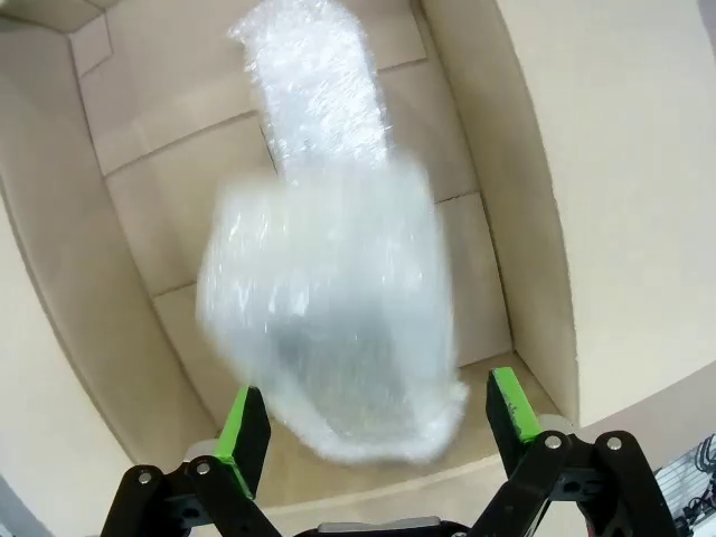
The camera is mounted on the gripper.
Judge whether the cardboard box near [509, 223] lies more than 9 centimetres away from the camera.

Yep.

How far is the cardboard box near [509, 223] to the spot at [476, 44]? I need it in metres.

0.101 metres.

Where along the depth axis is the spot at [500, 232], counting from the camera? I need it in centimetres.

24.0 centimetres.

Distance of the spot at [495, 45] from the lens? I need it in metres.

0.150 metres.

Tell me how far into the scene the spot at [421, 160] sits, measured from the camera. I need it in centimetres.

24.7 centimetres.

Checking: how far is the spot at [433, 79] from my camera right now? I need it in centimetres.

23.2 centimetres.

